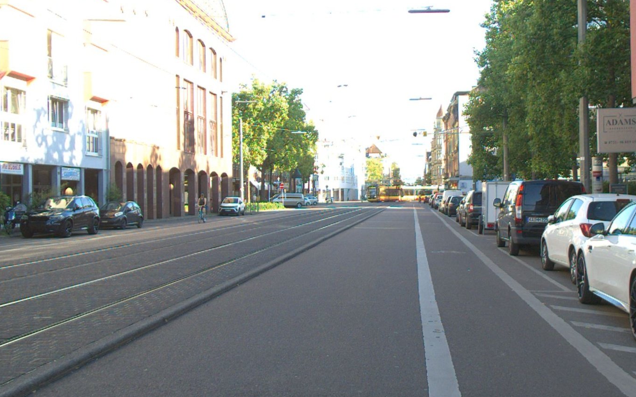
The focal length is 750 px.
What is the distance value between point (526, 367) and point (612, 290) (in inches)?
124

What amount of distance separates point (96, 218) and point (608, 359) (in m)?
32.4

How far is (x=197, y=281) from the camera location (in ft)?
41.9

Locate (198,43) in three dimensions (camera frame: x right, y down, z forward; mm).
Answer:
(-10133, -12550, 64644)

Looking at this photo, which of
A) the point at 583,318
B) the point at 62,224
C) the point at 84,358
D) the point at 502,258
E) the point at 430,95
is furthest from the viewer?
the point at 430,95

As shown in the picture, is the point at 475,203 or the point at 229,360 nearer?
the point at 229,360

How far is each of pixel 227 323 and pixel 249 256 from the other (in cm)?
893

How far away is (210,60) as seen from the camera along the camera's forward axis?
224 ft

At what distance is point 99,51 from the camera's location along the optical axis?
42.9 meters

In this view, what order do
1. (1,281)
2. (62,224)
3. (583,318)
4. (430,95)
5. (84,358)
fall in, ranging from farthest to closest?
(430,95), (62,224), (1,281), (583,318), (84,358)

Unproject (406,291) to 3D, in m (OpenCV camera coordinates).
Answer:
(1.38, 1.37, 11.67)

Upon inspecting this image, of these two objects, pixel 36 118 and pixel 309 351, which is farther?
pixel 36 118

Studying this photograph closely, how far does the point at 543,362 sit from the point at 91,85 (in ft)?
125

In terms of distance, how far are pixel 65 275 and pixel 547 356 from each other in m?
10.1

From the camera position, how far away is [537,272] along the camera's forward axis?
1443 centimetres

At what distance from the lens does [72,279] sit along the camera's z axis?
44.7ft

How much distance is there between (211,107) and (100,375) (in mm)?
62843

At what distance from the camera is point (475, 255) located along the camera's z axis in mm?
18270

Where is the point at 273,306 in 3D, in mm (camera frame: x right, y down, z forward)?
(-590, 1380, 10134)

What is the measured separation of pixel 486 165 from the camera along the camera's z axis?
223ft

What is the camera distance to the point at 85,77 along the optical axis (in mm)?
41485

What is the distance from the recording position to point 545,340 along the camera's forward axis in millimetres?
7747
